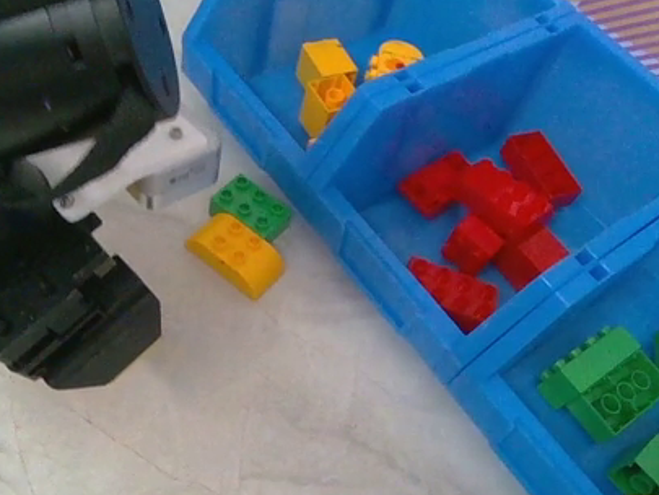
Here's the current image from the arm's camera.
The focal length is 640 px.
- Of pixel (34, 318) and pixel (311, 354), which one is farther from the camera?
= pixel (311, 354)
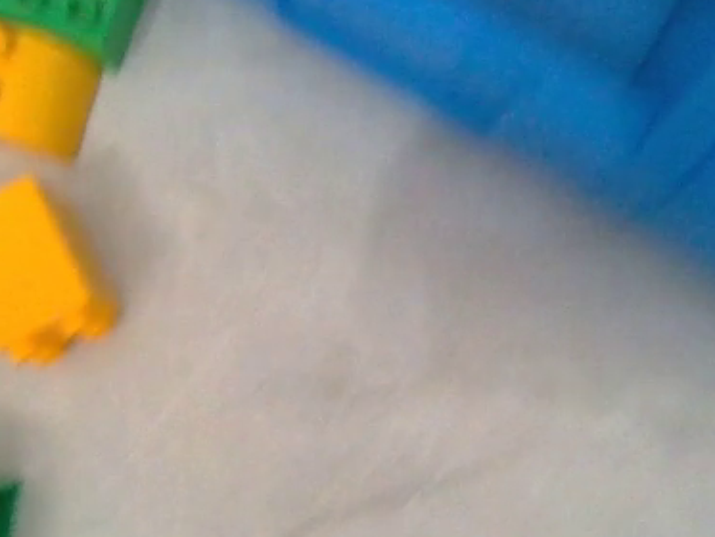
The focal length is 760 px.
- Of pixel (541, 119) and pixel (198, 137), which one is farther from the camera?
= pixel (198, 137)
